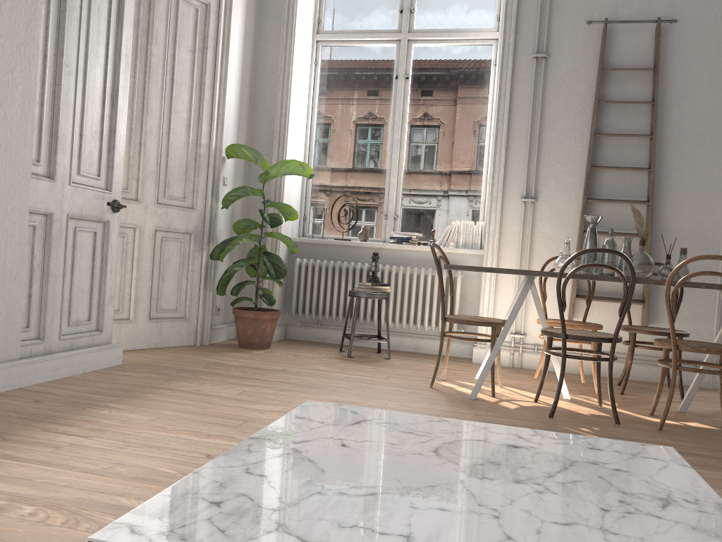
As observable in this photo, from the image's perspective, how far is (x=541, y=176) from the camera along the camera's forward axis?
5.05 metres

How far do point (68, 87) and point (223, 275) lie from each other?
2.05m

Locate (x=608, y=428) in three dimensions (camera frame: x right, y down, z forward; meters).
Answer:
(1.27, 0.78, 3.21)

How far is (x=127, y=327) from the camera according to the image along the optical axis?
4465 millimetres

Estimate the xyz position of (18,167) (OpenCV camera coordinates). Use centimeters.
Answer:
(-167, -53, 305)

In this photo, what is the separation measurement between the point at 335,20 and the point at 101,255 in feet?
11.3

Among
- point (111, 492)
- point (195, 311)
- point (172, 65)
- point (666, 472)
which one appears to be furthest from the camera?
point (195, 311)

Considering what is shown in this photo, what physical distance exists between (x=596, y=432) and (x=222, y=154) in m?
3.56

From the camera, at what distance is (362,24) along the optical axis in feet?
19.4

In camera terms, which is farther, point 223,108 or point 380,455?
point 223,108

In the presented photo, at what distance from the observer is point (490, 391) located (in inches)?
156

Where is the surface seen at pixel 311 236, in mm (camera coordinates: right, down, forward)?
(-460, -372, 5872)

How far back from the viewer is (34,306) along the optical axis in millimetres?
3273

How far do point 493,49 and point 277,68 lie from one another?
1.94 metres

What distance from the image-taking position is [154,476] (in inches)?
80.9

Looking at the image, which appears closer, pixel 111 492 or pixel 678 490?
pixel 678 490

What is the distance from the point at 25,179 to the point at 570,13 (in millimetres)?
4167

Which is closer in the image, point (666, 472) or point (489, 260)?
point (666, 472)

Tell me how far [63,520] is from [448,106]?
4.88 meters

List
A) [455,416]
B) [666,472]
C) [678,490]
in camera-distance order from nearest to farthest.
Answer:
[678,490] → [666,472] → [455,416]

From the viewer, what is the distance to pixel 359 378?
4.07 metres

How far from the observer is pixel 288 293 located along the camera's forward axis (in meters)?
5.83

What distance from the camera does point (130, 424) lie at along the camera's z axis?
8.63 feet
